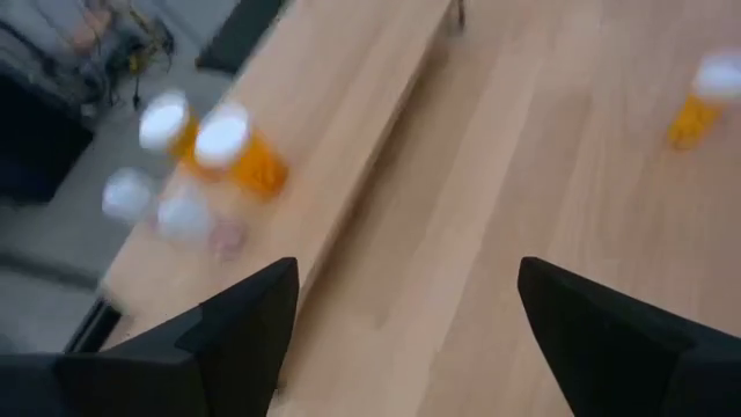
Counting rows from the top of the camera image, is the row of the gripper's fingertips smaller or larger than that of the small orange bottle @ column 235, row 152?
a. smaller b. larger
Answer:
b
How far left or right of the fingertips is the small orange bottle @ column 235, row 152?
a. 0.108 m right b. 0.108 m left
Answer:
b
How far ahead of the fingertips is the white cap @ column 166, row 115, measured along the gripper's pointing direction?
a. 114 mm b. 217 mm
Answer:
b
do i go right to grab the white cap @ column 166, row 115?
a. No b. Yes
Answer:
a
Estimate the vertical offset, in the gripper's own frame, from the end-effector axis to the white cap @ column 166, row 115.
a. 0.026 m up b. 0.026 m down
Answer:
a
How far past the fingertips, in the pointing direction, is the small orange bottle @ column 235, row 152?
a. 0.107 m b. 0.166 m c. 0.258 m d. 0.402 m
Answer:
b
